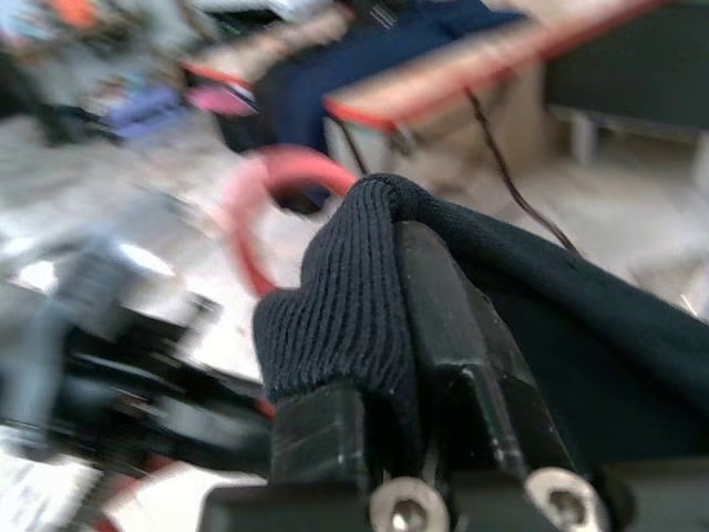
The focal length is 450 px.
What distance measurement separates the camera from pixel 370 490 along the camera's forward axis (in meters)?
0.065

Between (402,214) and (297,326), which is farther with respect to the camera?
(402,214)

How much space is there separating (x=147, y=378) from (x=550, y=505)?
0.152m

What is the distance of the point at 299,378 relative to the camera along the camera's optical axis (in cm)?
6.9

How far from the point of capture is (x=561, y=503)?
63mm

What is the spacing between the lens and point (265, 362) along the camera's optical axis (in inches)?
2.70

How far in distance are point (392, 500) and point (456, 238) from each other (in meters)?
0.053

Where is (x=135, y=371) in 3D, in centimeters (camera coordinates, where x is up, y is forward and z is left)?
(-4.3, 17.0, 8.4)

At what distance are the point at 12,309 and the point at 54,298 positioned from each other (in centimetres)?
1.9

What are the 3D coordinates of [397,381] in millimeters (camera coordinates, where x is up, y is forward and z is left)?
(-18, 68, -6)

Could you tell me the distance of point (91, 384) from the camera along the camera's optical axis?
0.166 m

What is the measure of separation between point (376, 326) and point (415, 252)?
16 mm

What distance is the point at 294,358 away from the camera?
6.8 centimetres

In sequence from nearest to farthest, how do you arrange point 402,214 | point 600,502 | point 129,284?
point 600,502 → point 402,214 → point 129,284

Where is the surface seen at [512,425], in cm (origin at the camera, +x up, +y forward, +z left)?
(-2.7, 7.2, -2.6)

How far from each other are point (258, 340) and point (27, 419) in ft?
0.484

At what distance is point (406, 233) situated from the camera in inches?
3.05

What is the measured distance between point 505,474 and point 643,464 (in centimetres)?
2.1

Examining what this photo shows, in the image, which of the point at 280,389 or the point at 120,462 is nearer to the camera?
the point at 280,389

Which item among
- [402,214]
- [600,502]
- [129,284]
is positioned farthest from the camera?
[129,284]

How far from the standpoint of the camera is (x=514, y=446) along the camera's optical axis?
71 millimetres

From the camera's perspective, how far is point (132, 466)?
174mm

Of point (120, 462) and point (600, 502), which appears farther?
point (120, 462)
